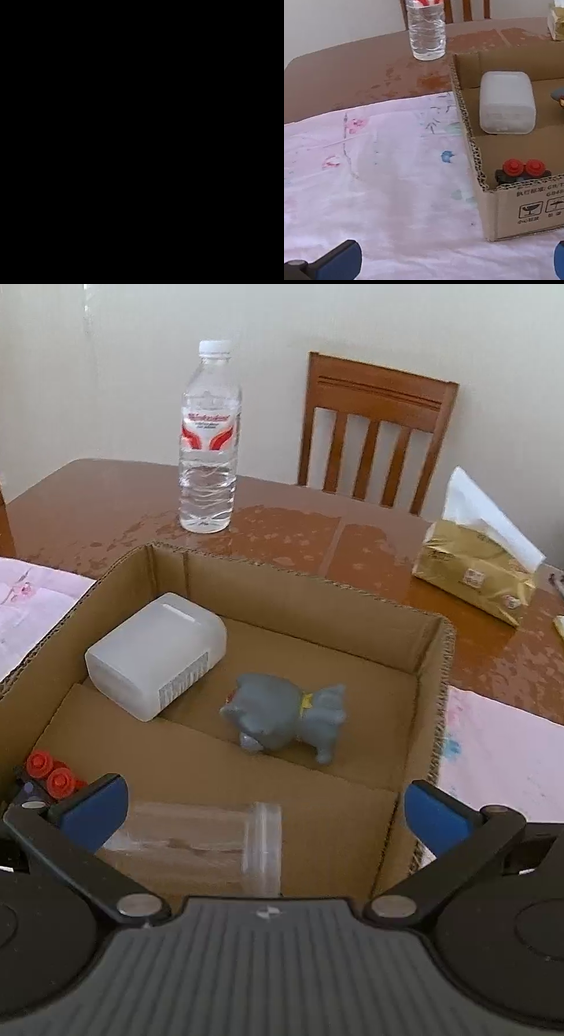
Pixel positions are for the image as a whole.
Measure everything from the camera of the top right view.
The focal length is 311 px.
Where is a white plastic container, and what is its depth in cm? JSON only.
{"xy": [506, 100], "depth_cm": 32.8}
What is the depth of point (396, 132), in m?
0.40
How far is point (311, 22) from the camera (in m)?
1.11
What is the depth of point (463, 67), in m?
0.41
